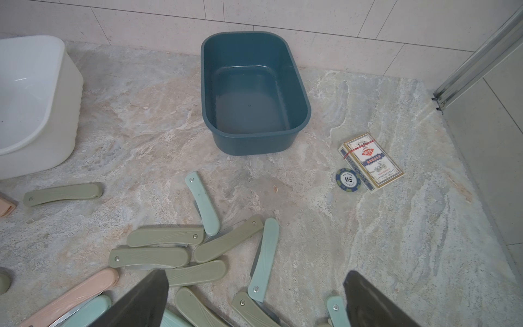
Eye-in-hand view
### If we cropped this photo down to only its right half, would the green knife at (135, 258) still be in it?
no

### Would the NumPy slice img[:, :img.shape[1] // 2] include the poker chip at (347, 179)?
no

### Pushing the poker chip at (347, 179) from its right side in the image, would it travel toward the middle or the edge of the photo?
the middle

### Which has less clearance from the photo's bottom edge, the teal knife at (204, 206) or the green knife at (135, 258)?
the green knife

